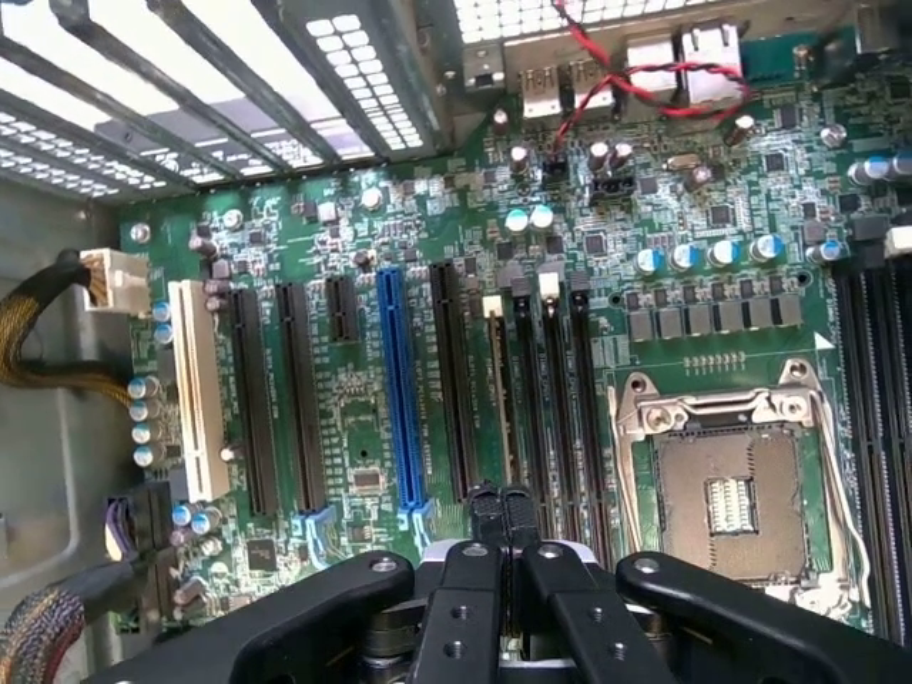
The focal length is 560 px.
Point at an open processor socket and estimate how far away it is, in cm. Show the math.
Position in the image: (728, 500)
Edge pixels: (623, 508), (841, 482)
Size in pixels = √((841 − 623)² + (508 − 482)²) = 220 px
True size ≈ 7.6 cm
Distance = focal length × true size / size in pixels = 560 × 7.6 / 220 = 19.3 cm
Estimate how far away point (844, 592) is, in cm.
19.6
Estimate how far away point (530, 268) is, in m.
0.212
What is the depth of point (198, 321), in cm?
21.8
